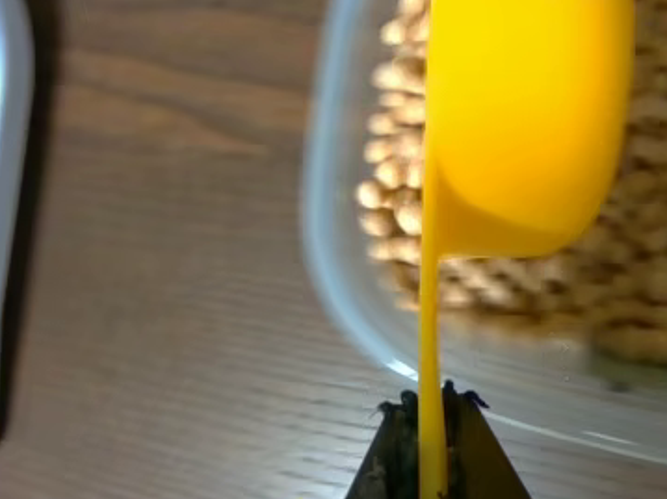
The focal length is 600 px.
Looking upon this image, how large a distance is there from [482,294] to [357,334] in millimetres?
29

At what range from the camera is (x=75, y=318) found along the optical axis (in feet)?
0.82

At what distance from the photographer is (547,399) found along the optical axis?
11.0 centimetres

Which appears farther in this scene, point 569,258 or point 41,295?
point 41,295

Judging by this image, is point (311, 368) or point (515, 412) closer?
point (515, 412)

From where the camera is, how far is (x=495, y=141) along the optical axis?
3.64 inches

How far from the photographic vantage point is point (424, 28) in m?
0.13

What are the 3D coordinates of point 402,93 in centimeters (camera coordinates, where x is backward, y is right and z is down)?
(-13.4, 1.6, -3.5)

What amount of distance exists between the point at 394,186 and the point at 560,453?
10.4 centimetres

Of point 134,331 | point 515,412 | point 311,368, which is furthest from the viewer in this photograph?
point 134,331

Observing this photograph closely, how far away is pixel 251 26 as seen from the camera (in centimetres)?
22.0

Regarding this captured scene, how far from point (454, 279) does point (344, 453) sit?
0.10m

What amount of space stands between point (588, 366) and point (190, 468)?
0.16 meters

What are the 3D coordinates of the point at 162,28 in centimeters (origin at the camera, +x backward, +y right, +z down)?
(-23.5, -6.3, -8.3)

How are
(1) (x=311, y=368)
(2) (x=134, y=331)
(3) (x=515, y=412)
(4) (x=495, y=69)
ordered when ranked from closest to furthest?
(4) (x=495, y=69) → (3) (x=515, y=412) → (1) (x=311, y=368) → (2) (x=134, y=331)

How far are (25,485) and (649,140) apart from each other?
26.0 cm

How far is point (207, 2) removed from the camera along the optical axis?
8.95 inches

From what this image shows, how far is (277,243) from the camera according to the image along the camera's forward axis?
0.704 ft

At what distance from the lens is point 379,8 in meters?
0.13

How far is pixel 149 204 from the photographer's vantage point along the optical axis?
0.24 m

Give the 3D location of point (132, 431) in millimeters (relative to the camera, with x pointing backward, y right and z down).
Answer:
(-238, -73, 68)

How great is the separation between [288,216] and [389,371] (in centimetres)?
6.3

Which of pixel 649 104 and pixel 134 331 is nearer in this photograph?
pixel 649 104
